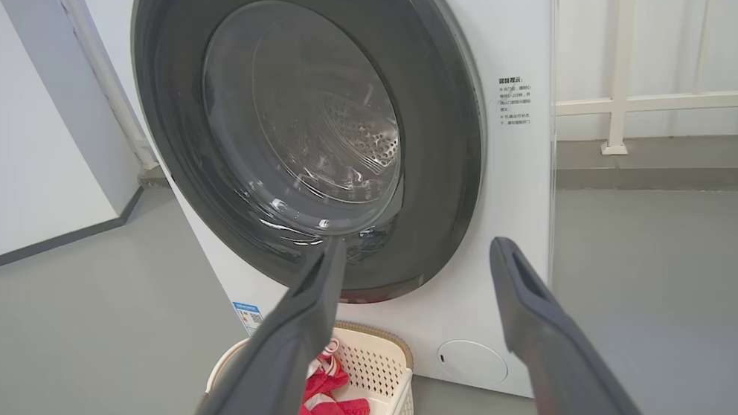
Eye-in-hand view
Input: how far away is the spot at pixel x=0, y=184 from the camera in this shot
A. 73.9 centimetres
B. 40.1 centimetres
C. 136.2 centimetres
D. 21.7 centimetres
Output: C.
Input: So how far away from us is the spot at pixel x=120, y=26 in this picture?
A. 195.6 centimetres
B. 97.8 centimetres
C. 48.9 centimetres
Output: C.
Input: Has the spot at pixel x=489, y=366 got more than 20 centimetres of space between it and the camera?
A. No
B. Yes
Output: B.
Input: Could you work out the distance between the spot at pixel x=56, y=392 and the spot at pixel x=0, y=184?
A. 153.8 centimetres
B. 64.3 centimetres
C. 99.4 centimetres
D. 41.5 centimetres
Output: C.
